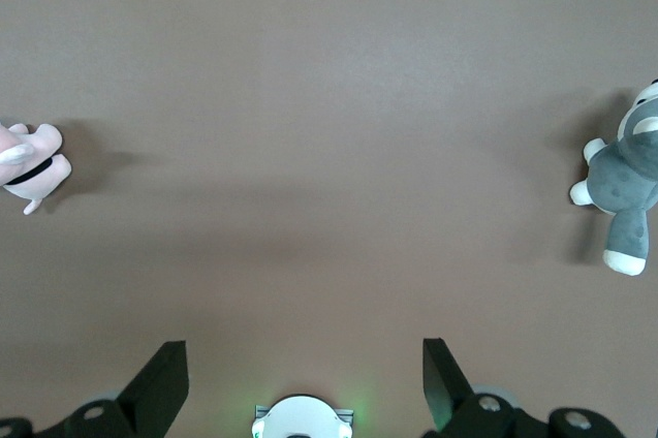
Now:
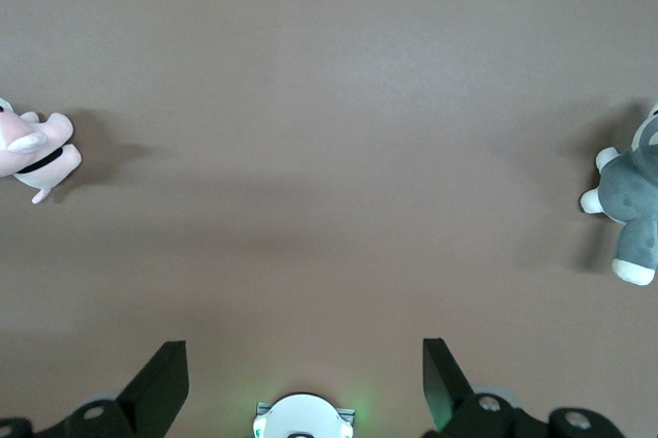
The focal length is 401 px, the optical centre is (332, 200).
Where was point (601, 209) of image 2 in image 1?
[591, 200]
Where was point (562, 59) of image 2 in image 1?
[545, 52]
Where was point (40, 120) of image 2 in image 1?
[29, 131]
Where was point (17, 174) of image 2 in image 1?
[6, 185]
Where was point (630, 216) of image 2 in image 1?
[619, 206]
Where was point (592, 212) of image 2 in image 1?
[582, 204]
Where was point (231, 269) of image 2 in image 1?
[225, 273]
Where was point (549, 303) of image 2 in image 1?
[543, 296]
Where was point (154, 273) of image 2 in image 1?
[148, 279]
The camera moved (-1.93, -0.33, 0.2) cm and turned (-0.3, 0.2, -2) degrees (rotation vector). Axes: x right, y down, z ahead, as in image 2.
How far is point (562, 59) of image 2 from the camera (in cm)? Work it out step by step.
Match in image 1: (545, 52)
Lens distortion: small
Without the rotation = (545, 52) rotated by (0.3, -0.2, 2) degrees = (549, 57)
Disparity in x = 549 − 562 = -13 px
Pixels from centre = 549 − 332 = 217 px
Depth = (focal length × move right − pixels from centre × move ahead) / disparity = (401 × (-1.93) − 217 × 0.2) / (-13) = (-773.93 − 43.4) / (-13) = -817.33 / (-13) = 62.9 cm
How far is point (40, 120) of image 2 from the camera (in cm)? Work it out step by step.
Match in image 1: (29, 131)
Lens distortion: small
Without the rotation = (29, 131) rotated by (0.3, -0.2, 2) degrees = (29, 118)
Disparity in x = 29 − 40 = -11 px
Pixels from centre = 29 − 332 = -303 px
Depth = (focal length × move right − pixels from centre × move ahead) / disparity = (401 × (-1.93) − (-303) × 0.2) / (-11) = (-773.93 − (-60.6)) / (-11) = -713.33 / (-11) = 64.8 cm
